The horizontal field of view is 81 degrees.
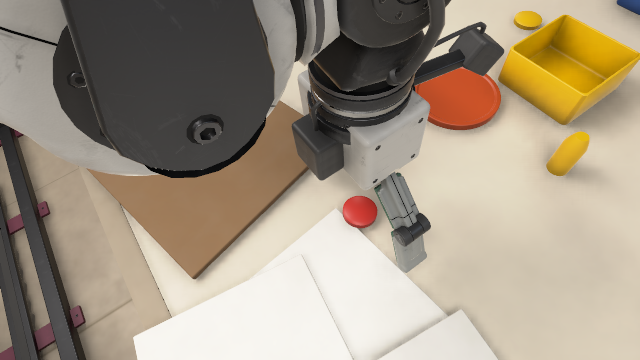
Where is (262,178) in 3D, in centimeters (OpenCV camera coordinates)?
(-6.4, -0.2, 42.1)

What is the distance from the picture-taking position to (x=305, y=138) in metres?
0.242

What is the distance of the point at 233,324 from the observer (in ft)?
1.123

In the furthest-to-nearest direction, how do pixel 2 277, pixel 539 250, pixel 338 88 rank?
pixel 2 277
pixel 539 250
pixel 338 88

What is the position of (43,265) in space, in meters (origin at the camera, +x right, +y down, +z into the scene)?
(-0.860, 0.266, 1.177)

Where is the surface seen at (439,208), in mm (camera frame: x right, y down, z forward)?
(124, 30, 393)

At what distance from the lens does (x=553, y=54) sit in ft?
1.613

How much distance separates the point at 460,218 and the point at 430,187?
0.045 meters

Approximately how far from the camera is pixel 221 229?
0.391 meters

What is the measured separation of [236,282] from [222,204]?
0.086 meters

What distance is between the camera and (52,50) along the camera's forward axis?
0.097 meters

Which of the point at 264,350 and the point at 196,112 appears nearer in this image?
the point at 196,112

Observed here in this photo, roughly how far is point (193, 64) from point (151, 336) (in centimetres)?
32.6

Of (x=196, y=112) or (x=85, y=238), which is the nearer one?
(x=196, y=112)

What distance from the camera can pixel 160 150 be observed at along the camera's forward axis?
106mm

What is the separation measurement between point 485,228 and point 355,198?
13.3 cm

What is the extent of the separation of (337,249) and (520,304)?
6.74 inches

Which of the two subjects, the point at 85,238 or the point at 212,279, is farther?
the point at 85,238

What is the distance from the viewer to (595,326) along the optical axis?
32.4 cm

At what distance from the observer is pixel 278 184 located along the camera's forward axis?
415 mm

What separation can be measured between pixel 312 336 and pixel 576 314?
0.758ft

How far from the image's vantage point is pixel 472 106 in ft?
1.484

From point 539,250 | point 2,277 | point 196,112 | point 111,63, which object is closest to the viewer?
point 111,63
